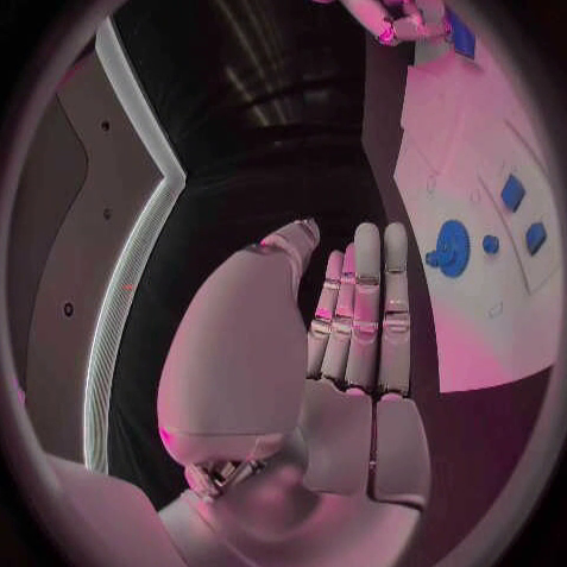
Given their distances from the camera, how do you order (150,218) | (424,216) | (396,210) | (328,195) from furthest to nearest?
(150,218)
(328,195)
(396,210)
(424,216)

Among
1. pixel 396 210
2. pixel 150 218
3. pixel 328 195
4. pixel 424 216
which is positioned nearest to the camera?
pixel 424 216

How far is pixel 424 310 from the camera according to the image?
0.225 m

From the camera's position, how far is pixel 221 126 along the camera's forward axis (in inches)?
40.92

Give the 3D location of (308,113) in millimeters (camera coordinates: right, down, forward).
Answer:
(152, -856, 783)

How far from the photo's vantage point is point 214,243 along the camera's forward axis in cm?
89.1

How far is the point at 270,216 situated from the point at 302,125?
1.981 feet

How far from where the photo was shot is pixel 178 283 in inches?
35.52

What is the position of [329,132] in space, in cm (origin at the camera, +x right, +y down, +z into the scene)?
(29.3, -77.7, 82.8)

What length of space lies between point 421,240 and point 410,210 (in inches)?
2.70

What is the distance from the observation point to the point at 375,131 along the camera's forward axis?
415 millimetres

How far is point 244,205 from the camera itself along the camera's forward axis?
909 mm

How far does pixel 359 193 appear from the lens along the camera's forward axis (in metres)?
0.668

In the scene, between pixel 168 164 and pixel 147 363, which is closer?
pixel 147 363

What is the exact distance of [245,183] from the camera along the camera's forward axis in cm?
98.7

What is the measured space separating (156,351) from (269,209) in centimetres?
97.4

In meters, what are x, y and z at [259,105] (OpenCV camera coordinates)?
(-0.167, -0.974, 0.829)

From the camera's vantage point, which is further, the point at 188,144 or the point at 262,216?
the point at 188,144

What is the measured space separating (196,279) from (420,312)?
977 mm

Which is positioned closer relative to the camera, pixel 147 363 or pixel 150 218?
pixel 147 363

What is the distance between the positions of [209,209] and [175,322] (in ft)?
2.191

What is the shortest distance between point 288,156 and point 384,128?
28.29 inches

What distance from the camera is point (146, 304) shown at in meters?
0.979
